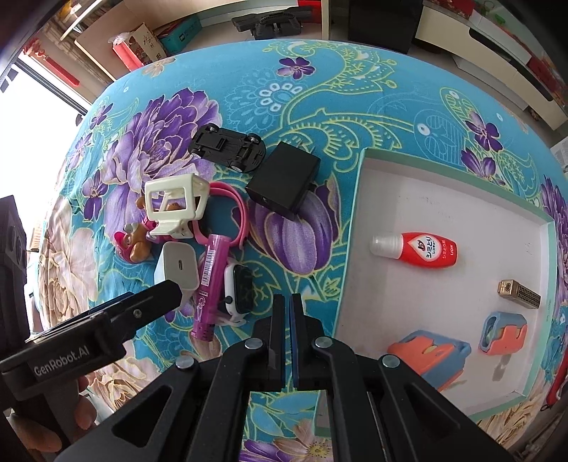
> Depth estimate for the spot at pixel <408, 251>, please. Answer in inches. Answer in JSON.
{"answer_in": 5.5}
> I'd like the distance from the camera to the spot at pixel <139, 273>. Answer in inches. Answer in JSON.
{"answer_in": 7.4}
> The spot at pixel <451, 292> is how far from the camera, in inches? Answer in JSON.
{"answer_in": 5.7}
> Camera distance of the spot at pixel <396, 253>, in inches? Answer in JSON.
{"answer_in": 5.7}
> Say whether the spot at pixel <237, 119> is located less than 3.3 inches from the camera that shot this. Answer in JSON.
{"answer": false}
